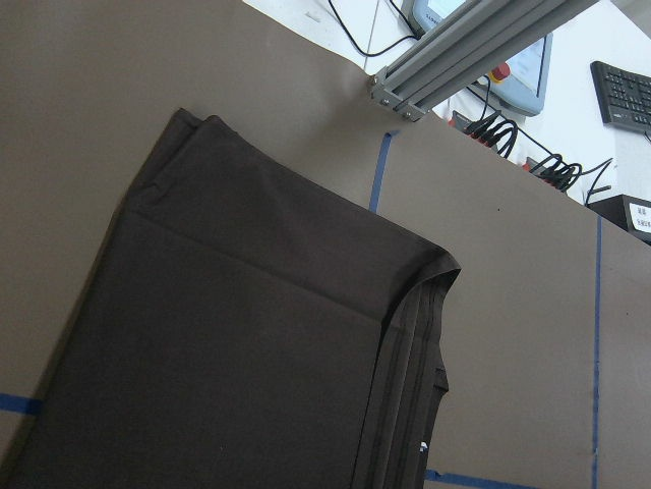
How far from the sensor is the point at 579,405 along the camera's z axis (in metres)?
0.611

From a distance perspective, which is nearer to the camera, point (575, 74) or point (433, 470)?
point (433, 470)

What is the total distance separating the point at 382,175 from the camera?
52.0 cm

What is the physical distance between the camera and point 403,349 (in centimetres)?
48.5

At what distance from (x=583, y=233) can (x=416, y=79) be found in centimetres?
38.3

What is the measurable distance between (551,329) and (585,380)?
0.289 feet

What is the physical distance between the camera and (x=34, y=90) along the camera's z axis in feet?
1.180

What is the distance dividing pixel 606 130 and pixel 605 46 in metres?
0.232

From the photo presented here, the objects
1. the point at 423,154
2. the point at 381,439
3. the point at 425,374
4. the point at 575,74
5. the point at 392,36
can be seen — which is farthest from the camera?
the point at 575,74

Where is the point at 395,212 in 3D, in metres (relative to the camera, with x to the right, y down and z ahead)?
(0.076, -0.038, 0.519)

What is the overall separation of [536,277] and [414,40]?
0.412 m

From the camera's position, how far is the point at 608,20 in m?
1.107

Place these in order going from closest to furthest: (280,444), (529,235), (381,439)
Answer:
1. (280,444)
2. (381,439)
3. (529,235)

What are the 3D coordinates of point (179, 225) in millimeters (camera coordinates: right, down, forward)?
(-122, -18, 394)

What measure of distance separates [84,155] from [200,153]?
0.092 m

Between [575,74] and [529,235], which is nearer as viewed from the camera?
[529,235]

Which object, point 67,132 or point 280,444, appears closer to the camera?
point 67,132

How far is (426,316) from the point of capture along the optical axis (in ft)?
1.674

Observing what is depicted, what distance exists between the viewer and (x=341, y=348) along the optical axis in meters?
0.449

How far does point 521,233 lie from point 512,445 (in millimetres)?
262

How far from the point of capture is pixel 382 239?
502mm

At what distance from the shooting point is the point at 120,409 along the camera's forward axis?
0.343 m

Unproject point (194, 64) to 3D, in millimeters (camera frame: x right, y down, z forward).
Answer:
(-120, -167, 433)
